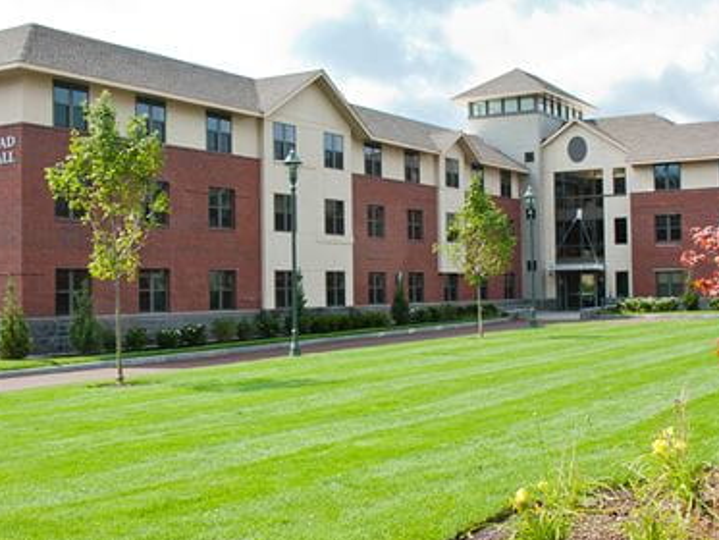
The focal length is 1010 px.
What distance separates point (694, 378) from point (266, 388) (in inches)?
293

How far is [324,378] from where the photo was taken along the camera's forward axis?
1956cm

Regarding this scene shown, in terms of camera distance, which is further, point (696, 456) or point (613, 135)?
point (613, 135)

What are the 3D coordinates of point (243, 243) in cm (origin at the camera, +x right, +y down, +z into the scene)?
(-453, -102, 3933)

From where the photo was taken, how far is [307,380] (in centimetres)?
1927

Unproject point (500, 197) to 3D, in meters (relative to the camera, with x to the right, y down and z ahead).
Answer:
(8.31, -4.29, 59.73)

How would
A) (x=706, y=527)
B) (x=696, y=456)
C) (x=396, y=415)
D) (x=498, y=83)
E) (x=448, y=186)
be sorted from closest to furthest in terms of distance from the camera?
(x=706, y=527), (x=696, y=456), (x=396, y=415), (x=448, y=186), (x=498, y=83)

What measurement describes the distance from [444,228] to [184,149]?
2032 cm

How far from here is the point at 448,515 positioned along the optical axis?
8.22 m

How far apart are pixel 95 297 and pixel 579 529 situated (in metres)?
27.7

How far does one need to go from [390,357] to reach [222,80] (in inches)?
765

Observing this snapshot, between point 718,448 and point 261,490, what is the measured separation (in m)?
4.60

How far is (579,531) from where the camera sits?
291 inches

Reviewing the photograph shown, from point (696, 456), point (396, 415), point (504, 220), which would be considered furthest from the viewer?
point (504, 220)

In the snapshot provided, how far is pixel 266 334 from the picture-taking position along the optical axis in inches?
1511

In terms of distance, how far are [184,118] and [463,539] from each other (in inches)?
1214

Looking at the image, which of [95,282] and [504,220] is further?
[504,220]

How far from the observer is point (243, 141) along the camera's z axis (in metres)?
39.6

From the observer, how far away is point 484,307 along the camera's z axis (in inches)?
2143

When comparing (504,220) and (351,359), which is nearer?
(351,359)

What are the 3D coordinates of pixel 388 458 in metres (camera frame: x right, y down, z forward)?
(0.30, 1.99, 10.81)

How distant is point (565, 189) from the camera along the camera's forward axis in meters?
62.2

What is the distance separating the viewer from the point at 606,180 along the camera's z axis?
6069 centimetres
